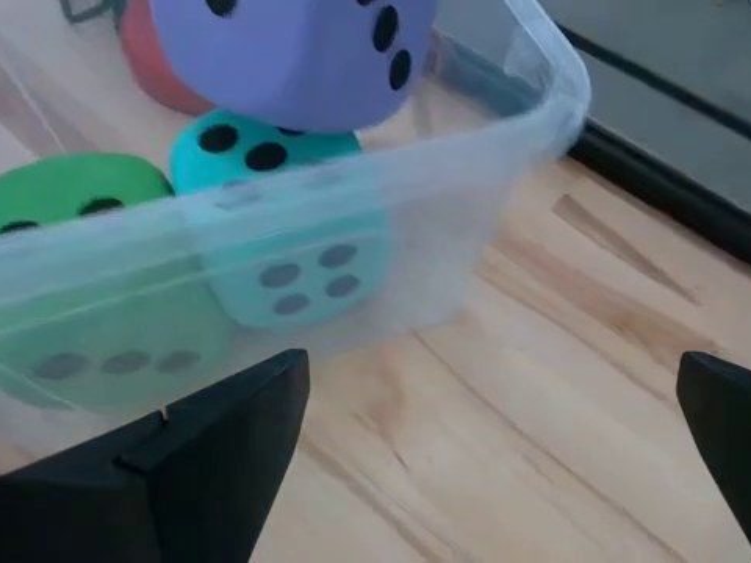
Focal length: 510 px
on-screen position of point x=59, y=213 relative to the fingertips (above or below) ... Above.
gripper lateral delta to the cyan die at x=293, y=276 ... 62mm left.
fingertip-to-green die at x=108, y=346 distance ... 136mm.
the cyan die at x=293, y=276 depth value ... 169mm.
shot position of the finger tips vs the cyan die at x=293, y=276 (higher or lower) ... Lower.
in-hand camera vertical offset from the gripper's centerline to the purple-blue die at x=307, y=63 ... 65mm up.
